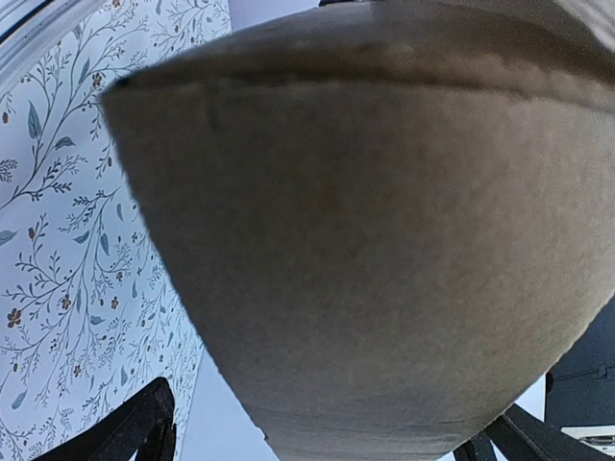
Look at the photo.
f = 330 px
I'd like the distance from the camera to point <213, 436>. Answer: 64.4 centimeters
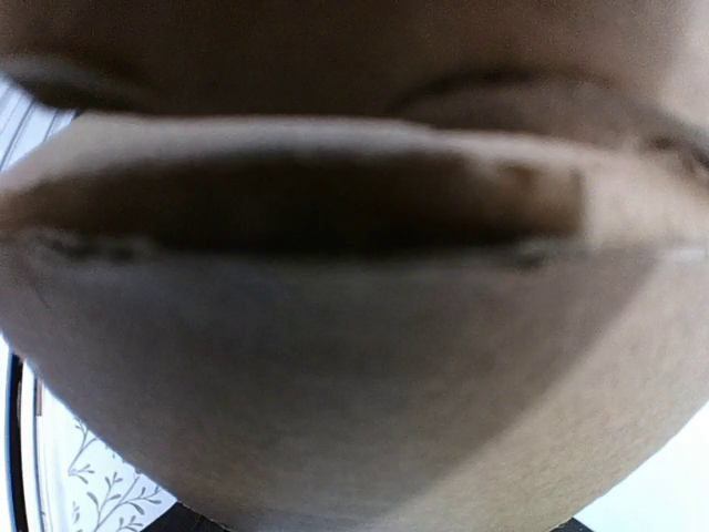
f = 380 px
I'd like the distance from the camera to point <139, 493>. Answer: 20.3 centimeters
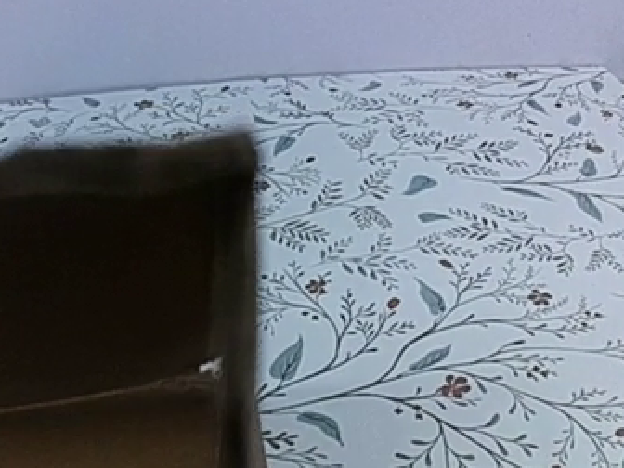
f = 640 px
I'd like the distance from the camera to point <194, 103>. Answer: 57.5 centimeters
